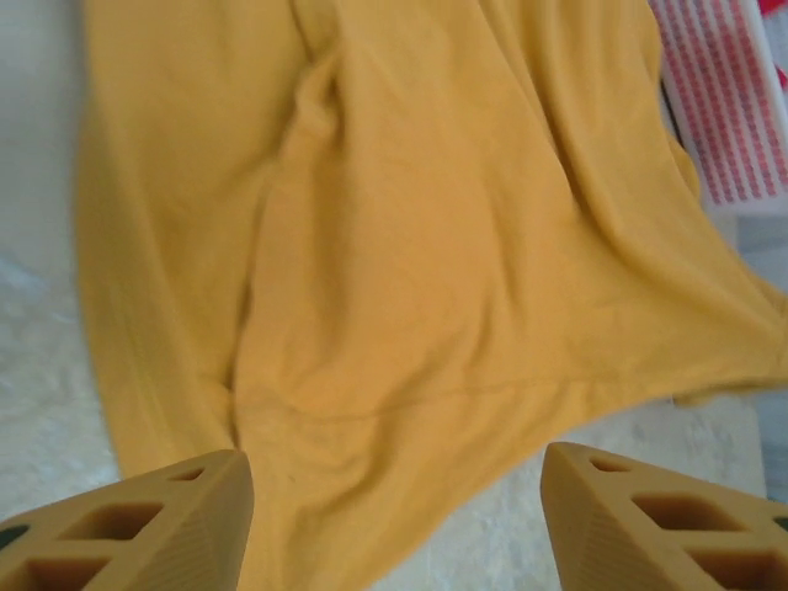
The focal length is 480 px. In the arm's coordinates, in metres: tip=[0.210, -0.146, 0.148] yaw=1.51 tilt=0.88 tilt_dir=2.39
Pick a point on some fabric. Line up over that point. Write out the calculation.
Fabric: at (398, 240)
Going straight down, the gripper lands at: (192, 420)
Error right in the image ≈ 0.103 m
Error up in the image ≈ 0.095 m
Image right, in the arm's axes = (cos(yaw), sin(yaw)) = (cos(1.51), sin(1.51)) = (0.061, 0.998)
Image up, in the arm's axes = (-sin(yaw), cos(yaw)) = (-0.998, 0.061)
Move = error right · image right + error up · image up = 0.103 · (0.061, 0.998) + 0.095 · (-0.998, 0.061) = (-0.089, 0.109) m
Goal = tip + move = (0.210, -0.146) + (-0.089, 0.109) = (0.121, -0.037) m
Length of the move = √((-0.089)² + 0.109²) = 0.141 m
Lined up before moving (within 0.02 m)? 0.141 ≥ 0.02, so no
